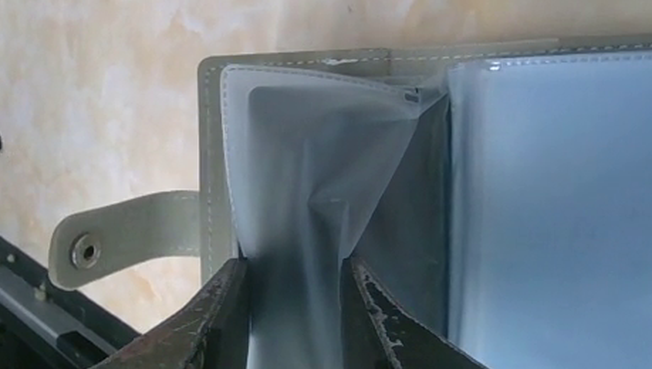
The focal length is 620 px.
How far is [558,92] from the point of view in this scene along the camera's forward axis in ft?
0.471

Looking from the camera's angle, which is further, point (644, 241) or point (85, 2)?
point (85, 2)

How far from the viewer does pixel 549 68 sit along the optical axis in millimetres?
144

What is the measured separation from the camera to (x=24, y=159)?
38.7cm

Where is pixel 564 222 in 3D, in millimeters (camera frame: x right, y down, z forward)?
(57, 9, 147)

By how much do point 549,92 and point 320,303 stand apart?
73mm

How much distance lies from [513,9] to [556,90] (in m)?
0.036

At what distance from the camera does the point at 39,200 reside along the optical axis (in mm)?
380

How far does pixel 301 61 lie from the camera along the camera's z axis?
21.8 cm

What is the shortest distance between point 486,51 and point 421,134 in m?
0.039

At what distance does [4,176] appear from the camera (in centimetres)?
41.3

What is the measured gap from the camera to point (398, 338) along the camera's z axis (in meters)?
0.094

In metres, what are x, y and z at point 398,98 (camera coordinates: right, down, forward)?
(0.017, -0.021, 0.148)

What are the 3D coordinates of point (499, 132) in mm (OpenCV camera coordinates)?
(42, -13, 150)

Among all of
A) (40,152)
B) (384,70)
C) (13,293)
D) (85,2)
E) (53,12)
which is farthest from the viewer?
(13,293)

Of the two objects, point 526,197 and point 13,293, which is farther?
point 13,293

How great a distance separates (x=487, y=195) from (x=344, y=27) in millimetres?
85

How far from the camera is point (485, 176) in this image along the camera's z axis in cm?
15.3

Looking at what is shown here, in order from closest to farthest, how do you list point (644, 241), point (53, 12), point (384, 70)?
point (644, 241) < point (384, 70) < point (53, 12)

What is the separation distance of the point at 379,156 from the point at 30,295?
1.143ft

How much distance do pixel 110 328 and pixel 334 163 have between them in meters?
0.255

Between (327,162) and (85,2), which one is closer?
(327,162)

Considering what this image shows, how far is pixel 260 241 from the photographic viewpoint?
0.143 meters
